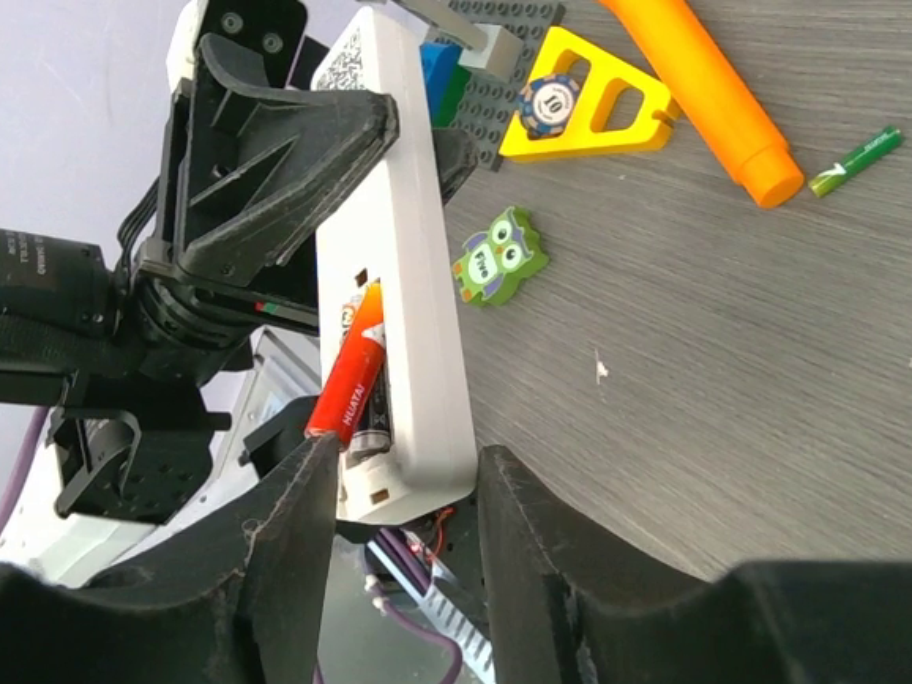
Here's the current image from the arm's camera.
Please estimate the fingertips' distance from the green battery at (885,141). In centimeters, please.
32 cm.
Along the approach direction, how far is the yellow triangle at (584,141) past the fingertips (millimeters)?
328 mm.
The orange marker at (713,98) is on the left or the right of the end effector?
Right.
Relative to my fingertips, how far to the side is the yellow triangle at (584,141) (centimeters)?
Right: 11 cm.
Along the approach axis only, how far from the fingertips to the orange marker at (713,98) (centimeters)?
27 cm.
